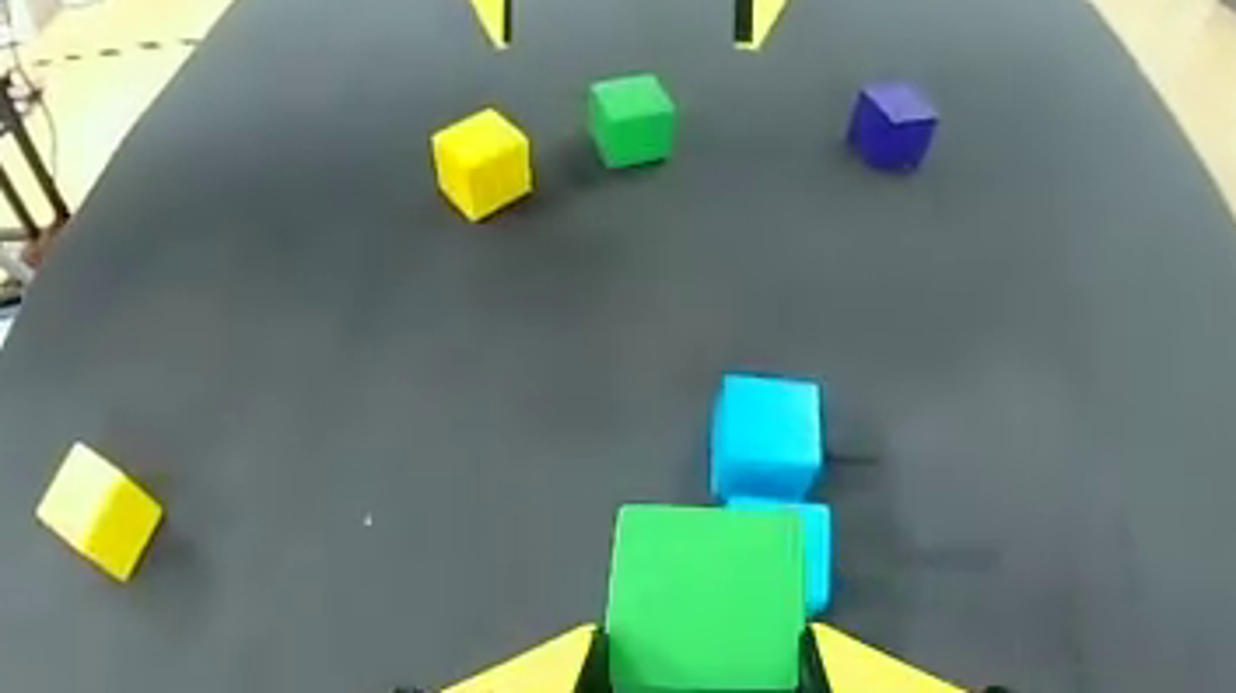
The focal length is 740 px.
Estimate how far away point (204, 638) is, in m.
0.18
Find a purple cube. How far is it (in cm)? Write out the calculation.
Location: (887, 124)
Edges: (851, 117), (933, 138)
Apparent span = √((933 − 851)² + (138 − 117)²) = 85 px
Actual span ≈ 4.1 cm
Depth = focal length × actual span / apparent span = 740 × 4.1 / 85 = 35.7 cm
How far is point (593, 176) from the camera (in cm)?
32.0
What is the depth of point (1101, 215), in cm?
36.4
